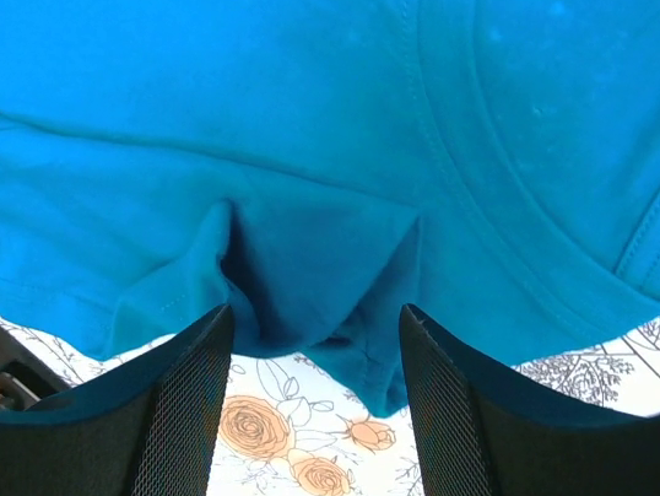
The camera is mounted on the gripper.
Let me know the depth of point column 604, row 38.
[A] 9.2 centimeters
[B] 13.1 centimeters
-> B
distance camera point column 47, row 210
[A] 18.7 centimeters
[B] 4.6 centimeters
[C] 9.2 centimeters
-> A
So how far is point column 272, row 442 from point column 604, row 38?
[A] 7.2 centimeters
[B] 20.1 centimeters
[C] 33.4 centimeters
[D] 12.0 centimeters
-> B
What distance separates point column 400, row 388 from point column 1, row 246?
[A] 3.1 centimeters
[B] 17.9 centimeters
[C] 5.6 centimeters
[D] 10.0 centimeters
-> B
Which is farther out, point column 272, row 442 or point column 400, row 388?
[A] point column 272, row 442
[B] point column 400, row 388
-> A
